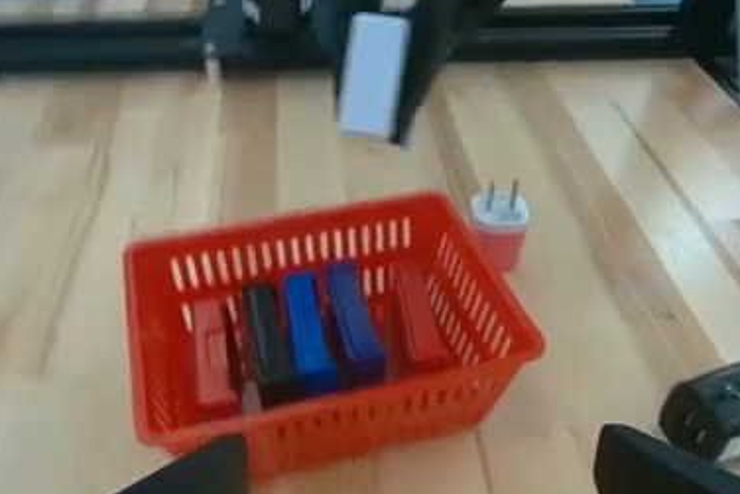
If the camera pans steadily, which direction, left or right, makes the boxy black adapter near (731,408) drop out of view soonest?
left
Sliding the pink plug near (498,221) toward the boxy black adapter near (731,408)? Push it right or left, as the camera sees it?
right
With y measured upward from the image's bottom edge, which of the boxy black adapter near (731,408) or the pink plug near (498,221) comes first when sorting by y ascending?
the boxy black adapter
